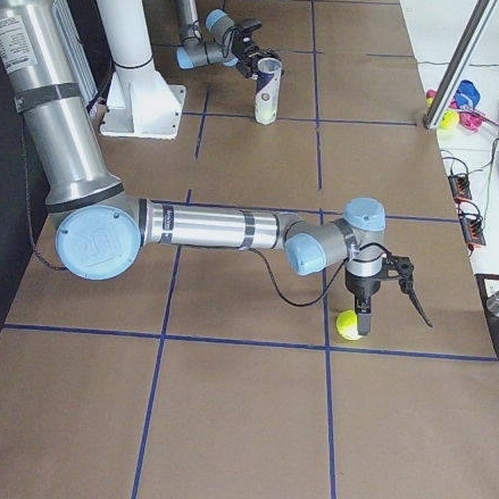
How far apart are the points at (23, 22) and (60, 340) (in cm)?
74.7
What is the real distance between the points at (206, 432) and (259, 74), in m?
1.002
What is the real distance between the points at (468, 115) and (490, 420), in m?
1.118
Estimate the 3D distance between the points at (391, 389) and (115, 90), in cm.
120.6
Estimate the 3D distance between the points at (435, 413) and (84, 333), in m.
0.833
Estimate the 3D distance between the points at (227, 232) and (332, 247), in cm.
20.5
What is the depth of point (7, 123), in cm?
112.6
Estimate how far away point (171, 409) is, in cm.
93.1
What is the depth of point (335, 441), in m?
0.894
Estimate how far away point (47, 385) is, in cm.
96.0
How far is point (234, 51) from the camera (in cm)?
135.3
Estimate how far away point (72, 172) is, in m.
0.599
